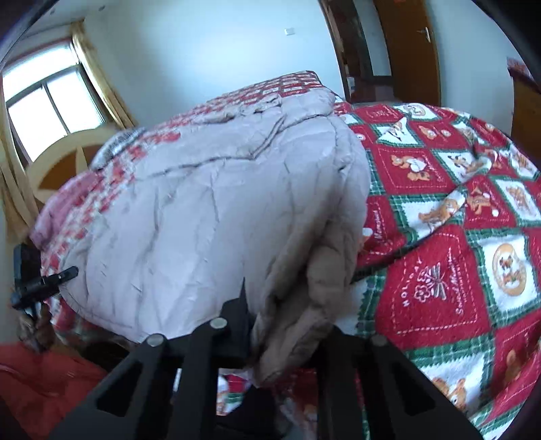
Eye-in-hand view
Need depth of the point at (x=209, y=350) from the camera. 6.3 centimetres
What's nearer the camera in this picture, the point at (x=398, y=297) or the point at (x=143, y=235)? The point at (x=398, y=297)
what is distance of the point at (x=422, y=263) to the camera 11.3 centimetres
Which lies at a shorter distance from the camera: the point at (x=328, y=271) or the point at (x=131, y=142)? The point at (x=328, y=271)
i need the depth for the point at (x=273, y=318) 8.1 centimetres
